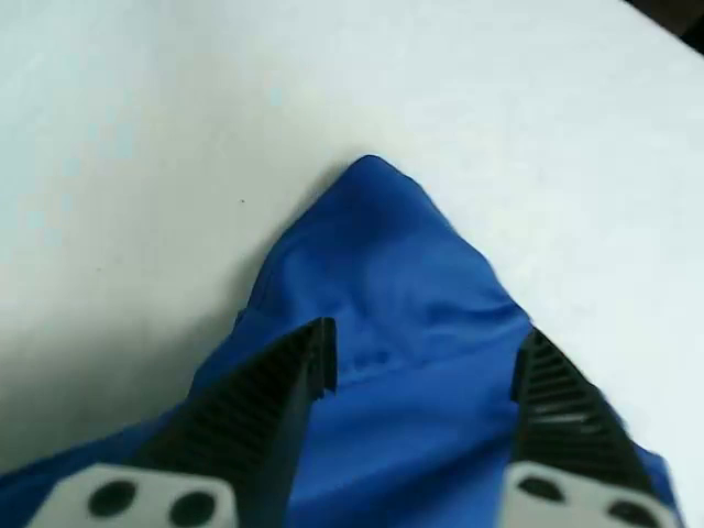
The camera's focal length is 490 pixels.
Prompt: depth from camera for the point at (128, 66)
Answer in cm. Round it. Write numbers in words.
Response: Twenty-one centimetres.

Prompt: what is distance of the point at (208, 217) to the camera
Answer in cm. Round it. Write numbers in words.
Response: Twenty centimetres.

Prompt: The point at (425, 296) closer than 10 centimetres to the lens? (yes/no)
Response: No.

